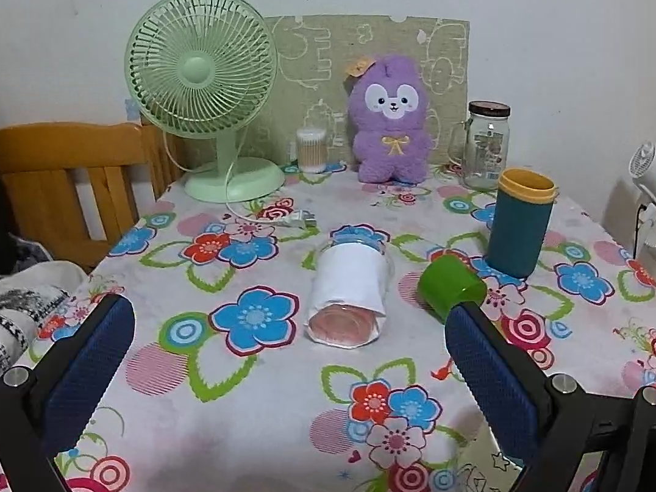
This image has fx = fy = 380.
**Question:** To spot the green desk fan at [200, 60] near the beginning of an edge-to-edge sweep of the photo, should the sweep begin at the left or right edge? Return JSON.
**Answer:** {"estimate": "left"}

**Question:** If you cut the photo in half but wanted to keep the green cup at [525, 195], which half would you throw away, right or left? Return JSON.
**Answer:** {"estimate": "left"}

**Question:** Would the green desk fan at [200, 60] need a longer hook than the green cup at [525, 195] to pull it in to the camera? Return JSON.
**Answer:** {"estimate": "yes"}

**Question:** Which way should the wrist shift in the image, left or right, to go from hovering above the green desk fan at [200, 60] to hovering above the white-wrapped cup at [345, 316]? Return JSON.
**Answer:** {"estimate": "right"}

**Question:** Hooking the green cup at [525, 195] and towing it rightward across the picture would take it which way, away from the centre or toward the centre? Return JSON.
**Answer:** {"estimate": "away from the centre"}

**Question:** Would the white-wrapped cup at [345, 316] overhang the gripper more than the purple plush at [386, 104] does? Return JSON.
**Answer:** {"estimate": "no"}

